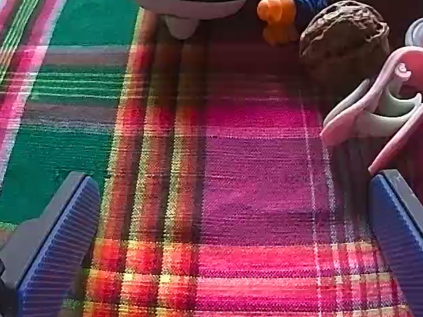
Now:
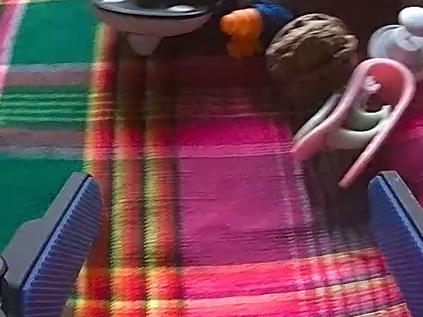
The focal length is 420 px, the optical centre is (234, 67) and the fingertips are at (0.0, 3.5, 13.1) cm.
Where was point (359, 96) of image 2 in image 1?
[390, 82]
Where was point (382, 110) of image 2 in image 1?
[414, 98]
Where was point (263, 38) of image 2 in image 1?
[297, 24]
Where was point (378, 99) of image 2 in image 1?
[411, 87]
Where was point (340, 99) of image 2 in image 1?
[371, 85]
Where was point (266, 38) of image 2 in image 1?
[301, 24]
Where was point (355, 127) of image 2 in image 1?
[386, 113]
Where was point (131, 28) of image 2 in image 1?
[166, 10]
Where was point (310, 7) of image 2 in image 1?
out of view
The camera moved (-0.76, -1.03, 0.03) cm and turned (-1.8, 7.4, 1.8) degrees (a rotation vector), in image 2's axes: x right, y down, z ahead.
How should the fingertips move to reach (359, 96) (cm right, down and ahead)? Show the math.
Match in image 1: (390, 82)
Lens distortion: small
Corrected for the turn = (390, 82) rotated by (1.8, -7.4, -1.8) degrees = (331, 65)
Parallax in y = 65 - 96 = -31 px
Pixels from centre = 65 - 67 = -2 px
Depth = (focal length × move down - pixels from centre × move ahead) / parallax = (420 × (-1.03) - (-2) × 0.03) / (-31) = (-432.6 - (-0.06)) / (-31) = -432.54 / (-31) = 14.0 cm
Right of the camera = (x - centre x) × depth / focal length = (359 - 234) × 14.0 / 420 = 4.2 cm
Down from the camera = (y - centre y) × depth / focal length = (96 - 67) × 14.0 / 420 = 1.0 cm
From the fingertips = (right, down, depth) - fingertips = (4.2, 1.0, 14.0) - (0.0, 3.5, 13.1) = (4.2, -2.5, 0.9) cm
Is that point where the fingertips would close? no
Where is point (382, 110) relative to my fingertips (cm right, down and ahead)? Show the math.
Match in image 1: (414, 98)
Lens distortion: significant, but it mostly cancels in the depth
Corrected for the turn = (414, 98) rotated by (1.8, -7.4, -1.8) degrees = (353, 79)
Parallax in y = 79 - 110 = -31 px
Pixels from centre = 79 - 67 = 12 px
Depth = (focal length × move down - pixels from centre × move ahead) / parallax = (420 × (-1.03) - 12 × 0.03) / (-31) = (-432.6 - 0.36) / (-31) = -432.96 / (-31) = 14.0 cm
Right of the camera ≈ 5.2 cm
Down from the camera ≈ 1.5 cm
From the fingertips = (right, down, depth) - fingertips = (5.2, 1.5, 14.0) - (0.0, 3.5, 13.1) = (5.2, -2.0, 0.9) cm
Is that point where the fingertips would close? no
